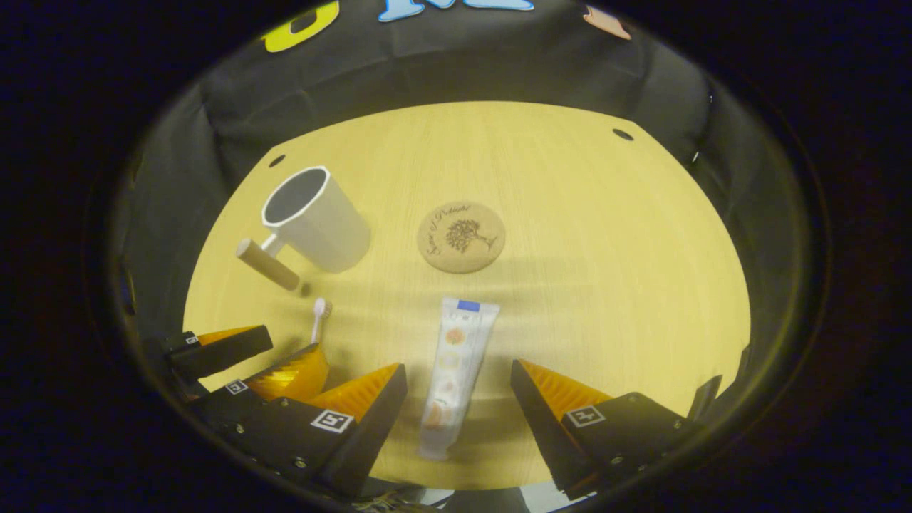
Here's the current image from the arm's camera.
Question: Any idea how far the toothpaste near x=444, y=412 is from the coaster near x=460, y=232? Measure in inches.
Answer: Approximately 7.9 inches.

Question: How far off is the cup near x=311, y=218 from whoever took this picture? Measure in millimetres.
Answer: The camera is 156 millimetres from the cup near x=311, y=218.

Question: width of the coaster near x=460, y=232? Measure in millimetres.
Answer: I'd estimate 96 millimetres.

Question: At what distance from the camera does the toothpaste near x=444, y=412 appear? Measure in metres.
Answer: I'd say 0.148 metres.

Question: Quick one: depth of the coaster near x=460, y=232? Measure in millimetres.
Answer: 247 millimetres.

